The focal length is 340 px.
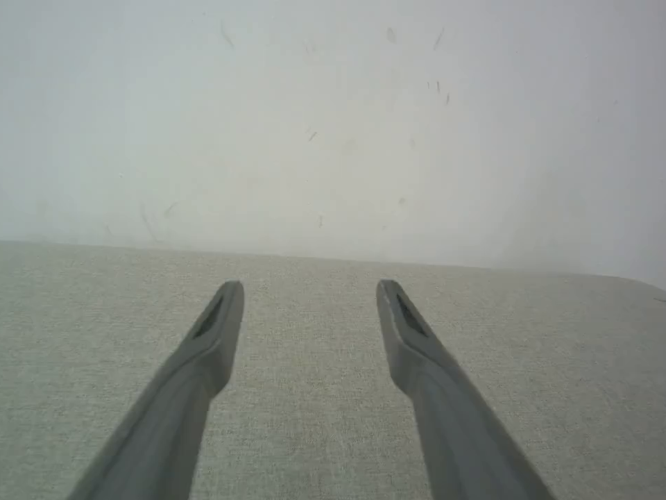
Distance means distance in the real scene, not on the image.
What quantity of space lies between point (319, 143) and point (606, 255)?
2.058 feet

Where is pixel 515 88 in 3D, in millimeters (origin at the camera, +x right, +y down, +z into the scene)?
(265, -236, 492)

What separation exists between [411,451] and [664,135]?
2.324 feet

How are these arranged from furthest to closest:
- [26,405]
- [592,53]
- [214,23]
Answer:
[592,53] > [214,23] > [26,405]

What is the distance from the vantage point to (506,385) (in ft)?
0.83

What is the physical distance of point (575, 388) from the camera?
257 mm

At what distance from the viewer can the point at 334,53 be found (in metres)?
0.44

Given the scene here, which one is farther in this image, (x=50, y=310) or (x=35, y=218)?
(x=35, y=218)

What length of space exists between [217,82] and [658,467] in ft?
1.82

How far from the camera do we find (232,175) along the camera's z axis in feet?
1.66

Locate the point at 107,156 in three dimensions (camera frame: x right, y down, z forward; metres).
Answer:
(-0.322, -0.133, 0.467)

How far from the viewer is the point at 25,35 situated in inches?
14.84

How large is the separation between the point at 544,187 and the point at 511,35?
0.26m

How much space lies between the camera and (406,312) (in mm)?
95

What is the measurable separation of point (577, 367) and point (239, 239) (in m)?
0.47

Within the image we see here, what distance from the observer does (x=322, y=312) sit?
306 mm

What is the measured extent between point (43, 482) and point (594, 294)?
504mm

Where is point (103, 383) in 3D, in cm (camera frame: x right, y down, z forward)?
(-15.0, 8.8, 21.7)

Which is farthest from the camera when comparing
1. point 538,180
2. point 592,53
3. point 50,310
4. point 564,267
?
point 564,267

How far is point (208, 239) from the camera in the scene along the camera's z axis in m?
0.56

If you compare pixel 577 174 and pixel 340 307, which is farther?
pixel 577 174

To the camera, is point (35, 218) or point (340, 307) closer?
point (340, 307)

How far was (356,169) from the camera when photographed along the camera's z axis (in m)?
0.53
